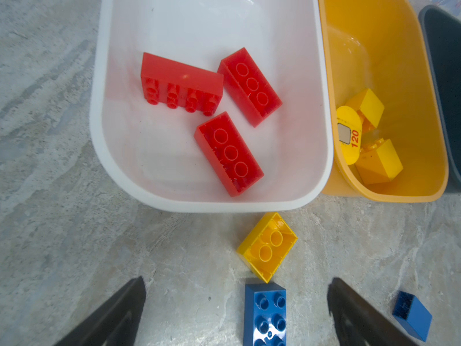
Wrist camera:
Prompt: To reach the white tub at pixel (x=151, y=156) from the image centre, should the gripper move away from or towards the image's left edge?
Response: towards

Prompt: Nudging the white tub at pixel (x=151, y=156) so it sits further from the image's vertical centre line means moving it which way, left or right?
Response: left

